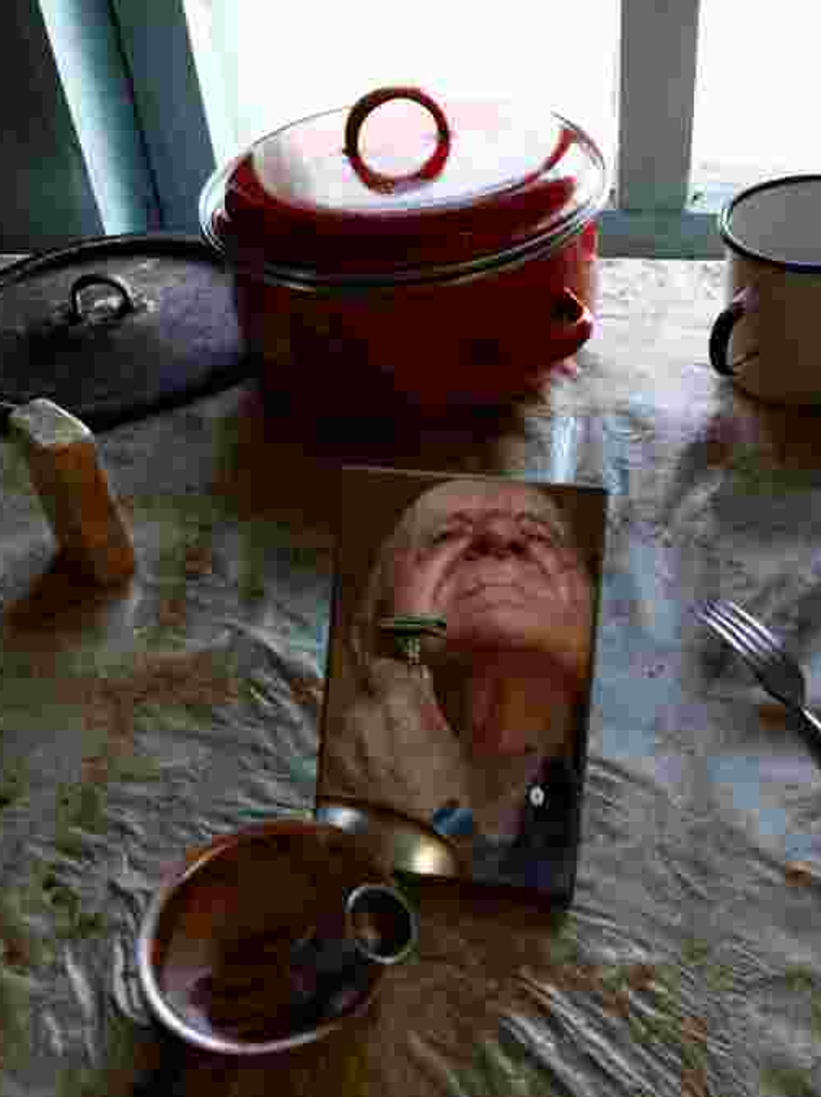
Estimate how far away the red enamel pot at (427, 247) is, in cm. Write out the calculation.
Opposite edges: (199, 211), (602, 211)
True size ≈ 24.7 cm
Size in pixels = 602 - 199 = 403 px
Focal length ≈ 1230 px
Distance from the camera = focal length × true size / size in pixels = 1230 × 24.7 / 403 = 75.4 cm
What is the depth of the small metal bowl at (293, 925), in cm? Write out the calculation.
Opposite edges: (164, 1034), (362, 846)
True size ≈ 11.2 cm
Size in pixels = √((362 - 164)² + (1034 - 846)²) = 273 px
Distance from the camera = focal length × true size / size in pixels = 1230 × 11.2 / 273 = 50.5 cm
